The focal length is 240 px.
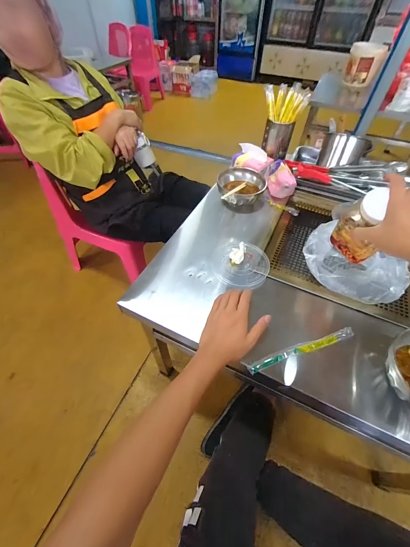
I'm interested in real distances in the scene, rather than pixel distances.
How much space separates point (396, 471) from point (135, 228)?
3.783 feet

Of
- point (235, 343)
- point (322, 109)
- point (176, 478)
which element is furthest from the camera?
point (322, 109)

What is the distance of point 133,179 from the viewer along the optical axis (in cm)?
89.1

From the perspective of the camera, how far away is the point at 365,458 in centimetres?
80.4

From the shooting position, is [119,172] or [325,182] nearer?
[325,182]

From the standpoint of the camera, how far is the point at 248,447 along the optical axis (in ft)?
2.115

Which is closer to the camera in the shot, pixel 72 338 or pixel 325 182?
pixel 325 182

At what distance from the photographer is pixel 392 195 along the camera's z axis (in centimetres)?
40.6

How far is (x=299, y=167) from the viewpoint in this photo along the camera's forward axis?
2.515ft

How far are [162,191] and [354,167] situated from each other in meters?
0.671

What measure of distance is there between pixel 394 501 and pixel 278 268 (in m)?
0.789

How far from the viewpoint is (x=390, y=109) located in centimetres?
147.0

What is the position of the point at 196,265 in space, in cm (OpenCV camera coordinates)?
(-2.1, -2.1, 60.7)

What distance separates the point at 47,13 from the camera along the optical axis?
639mm

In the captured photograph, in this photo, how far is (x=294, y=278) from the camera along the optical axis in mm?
622

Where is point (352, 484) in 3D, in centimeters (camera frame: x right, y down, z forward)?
(45.0, 64.3, 73.4)

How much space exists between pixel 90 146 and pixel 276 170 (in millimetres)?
593

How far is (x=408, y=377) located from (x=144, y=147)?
97.5 centimetres

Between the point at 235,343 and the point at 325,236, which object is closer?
the point at 235,343

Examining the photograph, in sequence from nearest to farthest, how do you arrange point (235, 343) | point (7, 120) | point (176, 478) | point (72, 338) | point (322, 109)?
point (235, 343)
point (7, 120)
point (176, 478)
point (72, 338)
point (322, 109)

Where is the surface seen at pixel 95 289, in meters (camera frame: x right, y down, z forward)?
(-0.521, 0.078, 1.143)

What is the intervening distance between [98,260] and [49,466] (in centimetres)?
89.5

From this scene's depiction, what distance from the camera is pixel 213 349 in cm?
43.5
